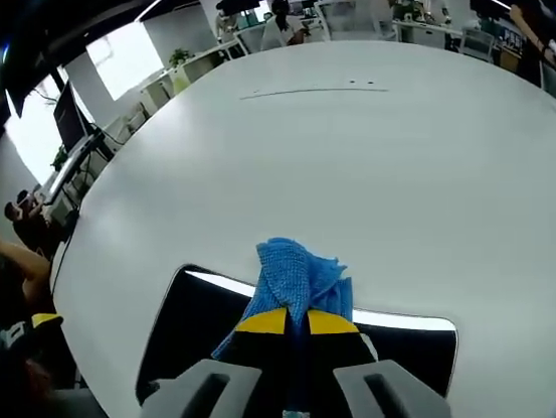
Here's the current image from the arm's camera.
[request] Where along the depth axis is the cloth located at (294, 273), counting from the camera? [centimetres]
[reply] The cloth located at (294, 273) appears at a camera distance of 11 cm.
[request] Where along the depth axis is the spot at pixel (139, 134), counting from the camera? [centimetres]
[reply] The spot at pixel (139, 134) appears at a camera distance of 57 cm.
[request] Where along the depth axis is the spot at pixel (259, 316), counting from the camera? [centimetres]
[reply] The spot at pixel (259, 316) appears at a camera distance of 9 cm.
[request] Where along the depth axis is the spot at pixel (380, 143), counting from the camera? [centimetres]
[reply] The spot at pixel (380, 143) appears at a camera distance of 21 cm.
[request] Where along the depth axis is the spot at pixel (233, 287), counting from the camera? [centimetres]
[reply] The spot at pixel (233, 287) appears at a camera distance of 15 cm.
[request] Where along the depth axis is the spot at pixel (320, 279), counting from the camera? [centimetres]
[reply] The spot at pixel (320, 279) appears at a camera distance of 11 cm.
